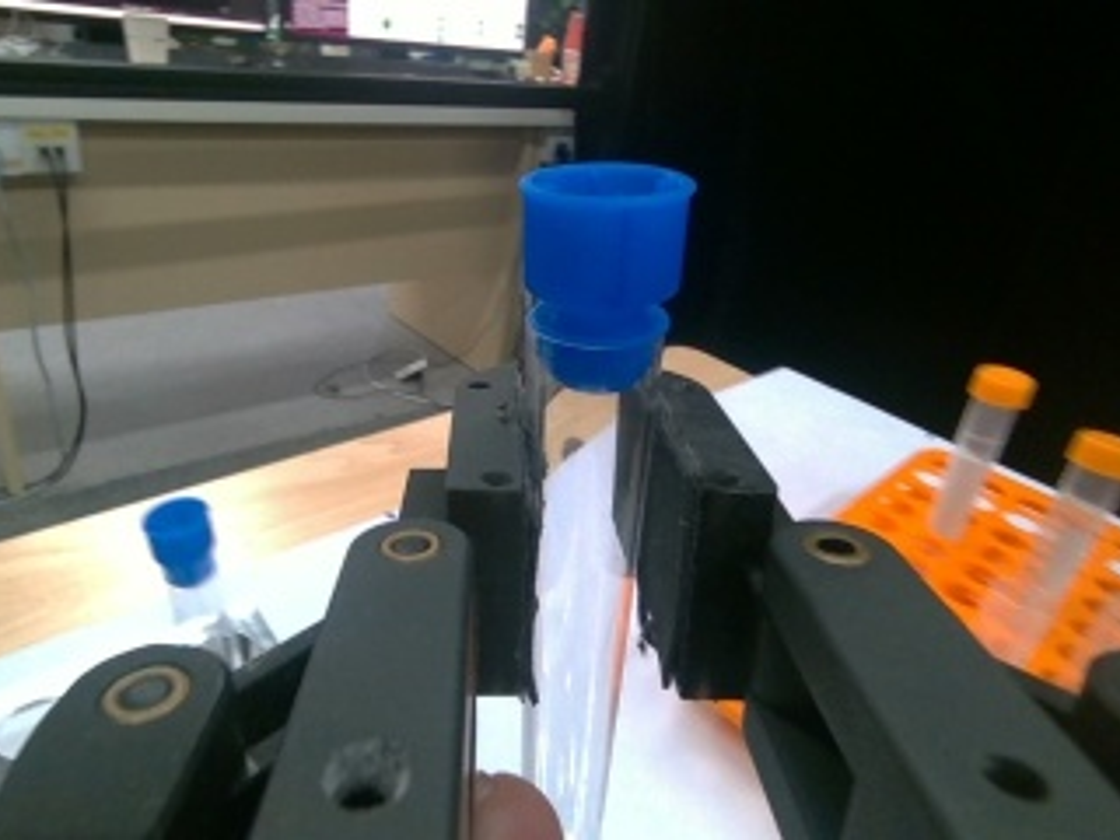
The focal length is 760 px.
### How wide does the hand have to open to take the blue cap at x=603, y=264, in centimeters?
1.6 centimeters

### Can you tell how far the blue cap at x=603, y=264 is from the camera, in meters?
0.075 meters

